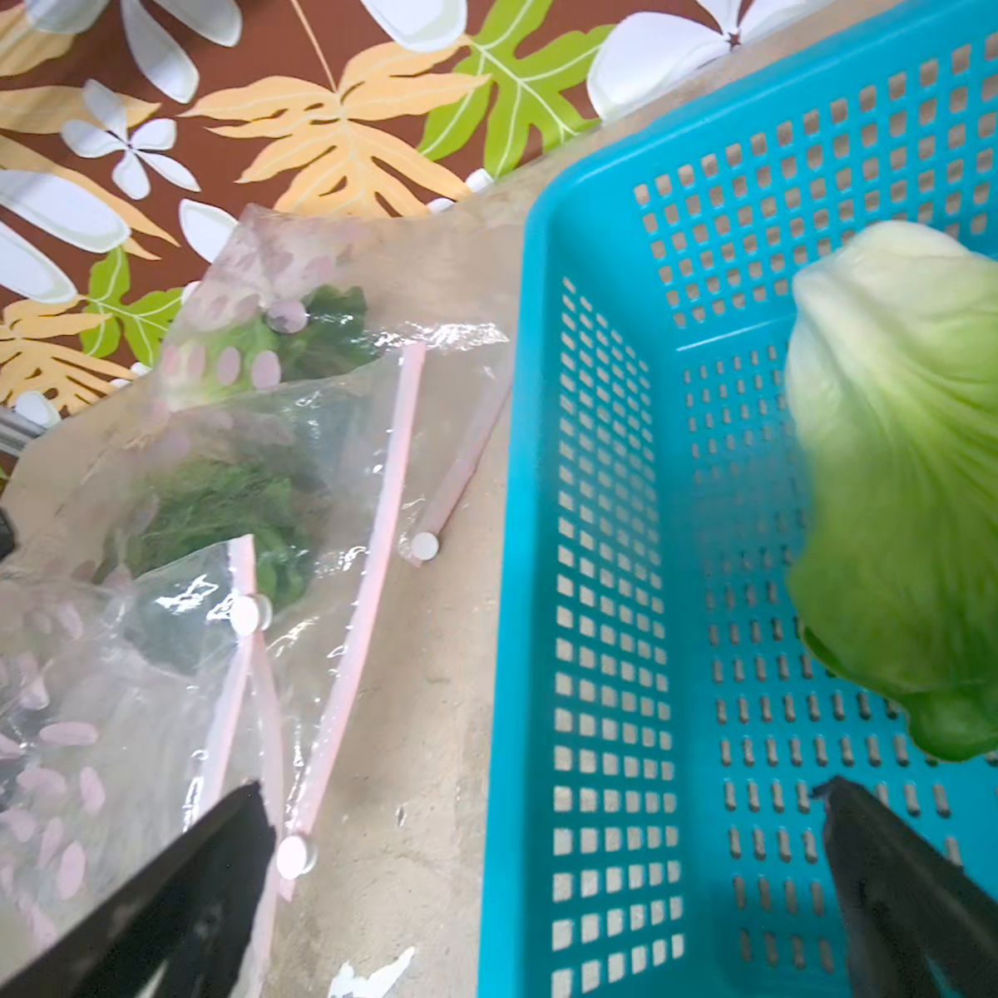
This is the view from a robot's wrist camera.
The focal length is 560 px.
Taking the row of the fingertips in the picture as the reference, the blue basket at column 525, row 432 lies above it.
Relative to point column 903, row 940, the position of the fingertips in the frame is higher.
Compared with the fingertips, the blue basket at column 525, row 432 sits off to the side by 0.008 m to the left.
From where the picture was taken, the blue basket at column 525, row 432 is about 0.213 m away.
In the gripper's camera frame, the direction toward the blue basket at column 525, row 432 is up.
